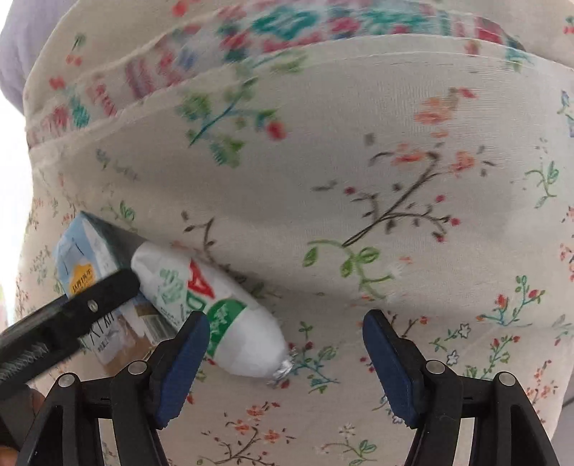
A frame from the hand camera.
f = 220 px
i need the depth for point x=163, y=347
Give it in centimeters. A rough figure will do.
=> 7
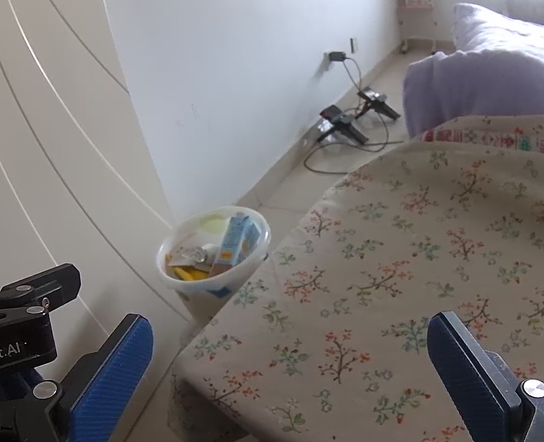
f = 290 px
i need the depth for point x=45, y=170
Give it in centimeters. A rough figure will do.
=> 37
